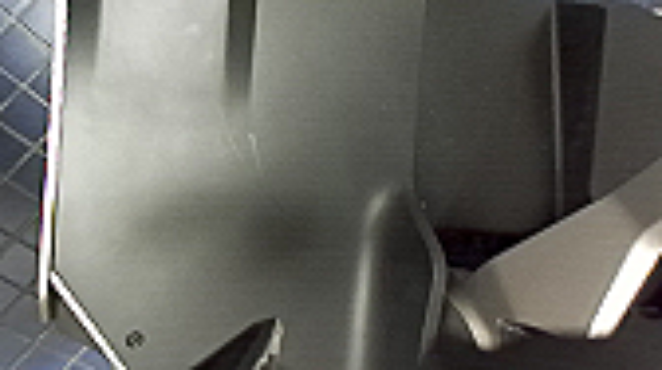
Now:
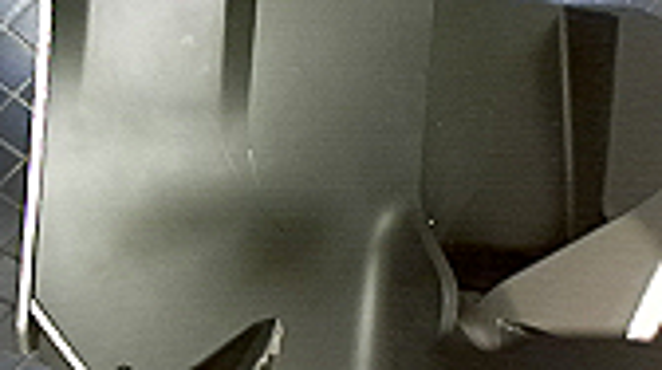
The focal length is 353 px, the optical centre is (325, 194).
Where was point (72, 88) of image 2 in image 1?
[87, 73]
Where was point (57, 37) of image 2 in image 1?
[72, 25]
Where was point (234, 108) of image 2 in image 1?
[237, 92]
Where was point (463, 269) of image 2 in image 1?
[454, 251]
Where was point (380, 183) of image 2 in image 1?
[374, 166]
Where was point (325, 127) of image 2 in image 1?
[322, 113]
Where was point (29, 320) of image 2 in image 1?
[49, 290]
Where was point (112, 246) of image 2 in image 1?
[124, 221]
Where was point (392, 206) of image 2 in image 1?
[386, 188]
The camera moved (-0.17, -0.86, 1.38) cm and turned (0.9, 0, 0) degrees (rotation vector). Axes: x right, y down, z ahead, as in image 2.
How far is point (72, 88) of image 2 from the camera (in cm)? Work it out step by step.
In image 1: (87, 73)
Lens distortion: small
Corrected for the turn = (87, 73) rotated by (-0.9, 0, 0) degrees = (88, 79)
Shift in x = 88 - 72 = 16 px
Pixels from centre = 88 - 325 = -237 px
Depth = (focal length · move right - pixels from centre · move ahead) / shift = (353 · (-0.17) - (-237) · 1.38) / 16 = (-60.01 - (-327.06)) / 16 = 267.05 / 16 = 16.7 cm
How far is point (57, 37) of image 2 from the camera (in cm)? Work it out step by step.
In image 1: (72, 25)
Lens distortion: small
Corrected for the turn = (72, 25) rotated by (-0.9, 0, 0) degrees = (74, 32)
Shift in x = 74 - 57 = 17 px
Pixels from centre = 74 - 325 = -251 px
Depth = (focal length · move right - pixels from centre · move ahead) / shift = (353 · (-0.17) - (-251) · 1.38) / 17 = (-60.01 - (-346.38)) / 17 = 286.37 / 17 = 16.8 cm
